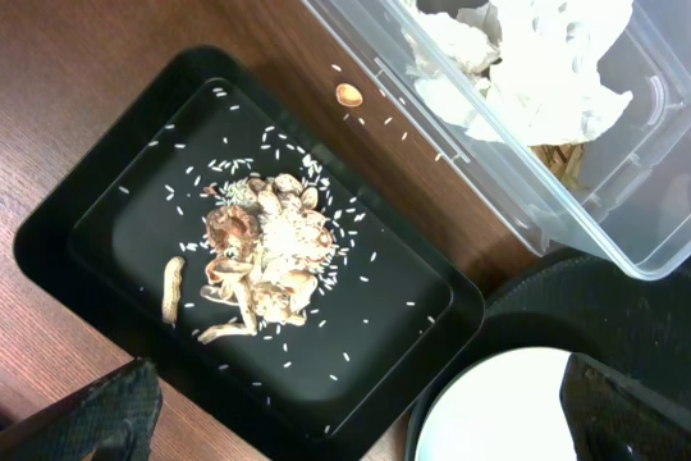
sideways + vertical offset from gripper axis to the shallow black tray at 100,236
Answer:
18.9 centimetres left / 6.0 centimetres down
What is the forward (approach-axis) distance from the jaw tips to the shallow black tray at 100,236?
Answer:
19.3 centimetres
